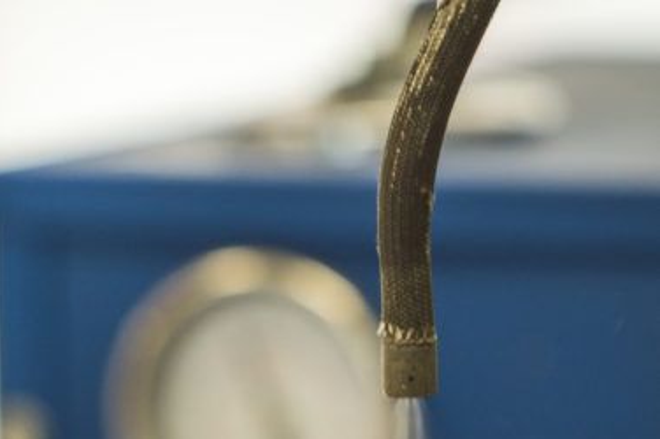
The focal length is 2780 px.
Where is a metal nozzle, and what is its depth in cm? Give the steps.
Location: (409, 366)
Opposite edges: (402, 338), (416, 397)
Size in pixels = √((416 - 402)² + (397 - 338)²) = 61 px
Real size ≈ 1.0 cm
Distance = focal length × real size / size in pixels = 2780 × 1.0 / 61 = 45.6 cm
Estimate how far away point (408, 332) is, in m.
0.46
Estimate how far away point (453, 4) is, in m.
0.45
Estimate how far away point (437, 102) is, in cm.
44.9
